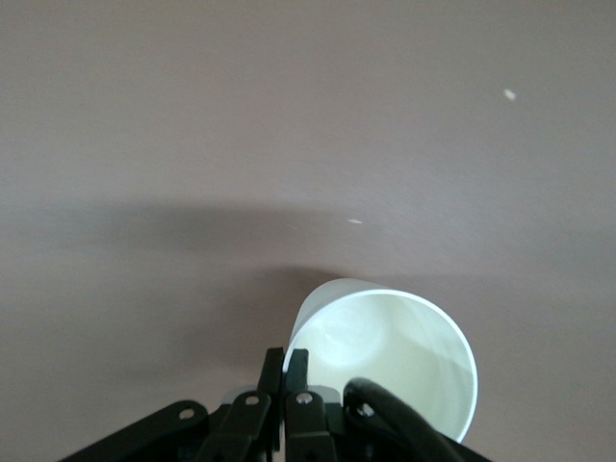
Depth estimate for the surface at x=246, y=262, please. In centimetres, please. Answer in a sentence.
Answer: The range from the camera to the surface at x=246, y=262 is 23.9 centimetres.
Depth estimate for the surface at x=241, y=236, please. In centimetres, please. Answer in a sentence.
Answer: The range from the camera to the surface at x=241, y=236 is 23.9 centimetres.
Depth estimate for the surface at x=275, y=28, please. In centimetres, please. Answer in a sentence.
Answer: The range from the camera to the surface at x=275, y=28 is 23.6 centimetres.
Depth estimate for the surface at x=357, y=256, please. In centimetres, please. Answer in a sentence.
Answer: The range from the camera to the surface at x=357, y=256 is 23.8 centimetres.
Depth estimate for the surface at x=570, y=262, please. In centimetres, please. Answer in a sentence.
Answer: The range from the camera to the surface at x=570, y=262 is 23.7 centimetres.
